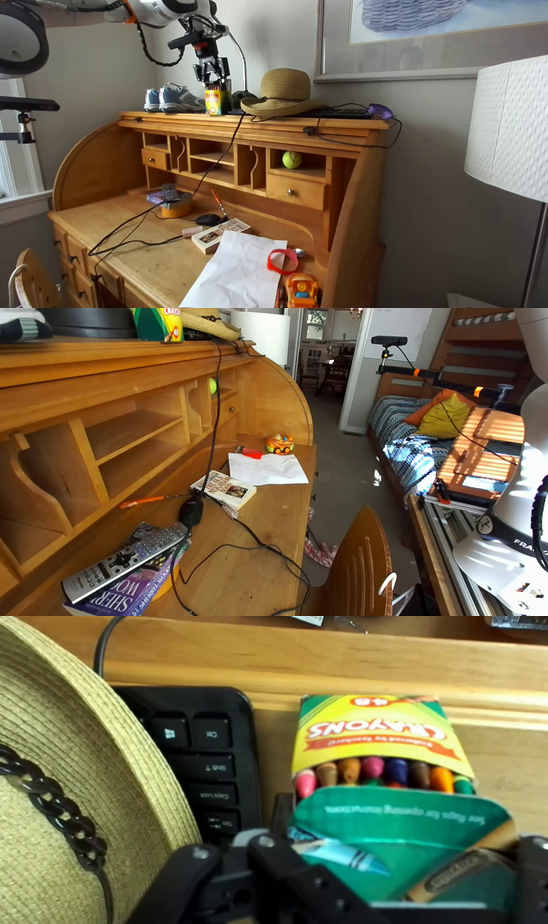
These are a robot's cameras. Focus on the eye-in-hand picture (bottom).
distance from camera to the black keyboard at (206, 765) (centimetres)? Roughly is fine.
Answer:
23 centimetres.
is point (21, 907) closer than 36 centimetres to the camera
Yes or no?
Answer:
Yes.
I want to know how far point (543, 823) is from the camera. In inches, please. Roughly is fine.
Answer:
10 inches.
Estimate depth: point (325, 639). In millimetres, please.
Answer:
259 millimetres.
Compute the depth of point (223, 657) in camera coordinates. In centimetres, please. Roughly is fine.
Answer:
27 centimetres.
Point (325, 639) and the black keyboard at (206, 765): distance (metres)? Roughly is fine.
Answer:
0.11 metres.
